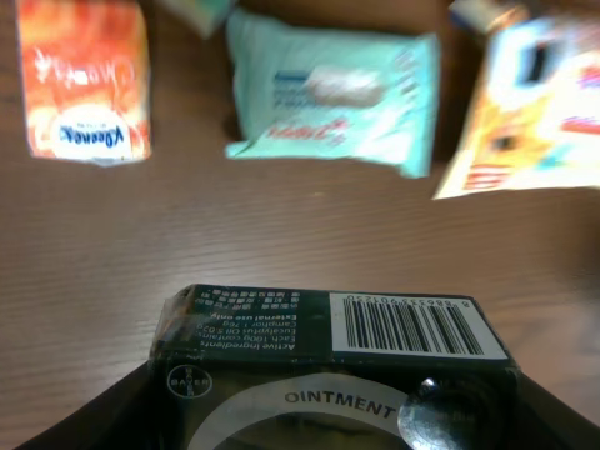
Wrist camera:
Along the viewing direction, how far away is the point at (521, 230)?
0.304 m

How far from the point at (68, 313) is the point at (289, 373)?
0.221 m

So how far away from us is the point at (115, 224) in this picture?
0.237 m

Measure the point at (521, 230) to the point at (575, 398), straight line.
0.177 m

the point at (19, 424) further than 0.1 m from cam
yes

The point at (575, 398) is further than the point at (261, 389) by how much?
0.285 m

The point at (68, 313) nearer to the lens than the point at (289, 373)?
no

